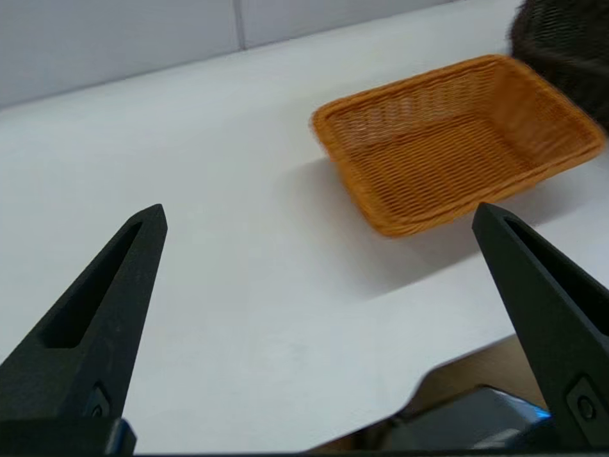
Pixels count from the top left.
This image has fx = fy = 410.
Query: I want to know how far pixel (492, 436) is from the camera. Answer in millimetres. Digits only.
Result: 370
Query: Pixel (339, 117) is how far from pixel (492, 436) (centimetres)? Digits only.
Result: 36.4
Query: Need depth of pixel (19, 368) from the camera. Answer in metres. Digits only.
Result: 0.069
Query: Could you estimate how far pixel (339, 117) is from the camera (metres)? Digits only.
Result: 0.493
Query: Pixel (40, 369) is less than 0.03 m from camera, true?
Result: no
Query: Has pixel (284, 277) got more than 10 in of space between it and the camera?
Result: yes
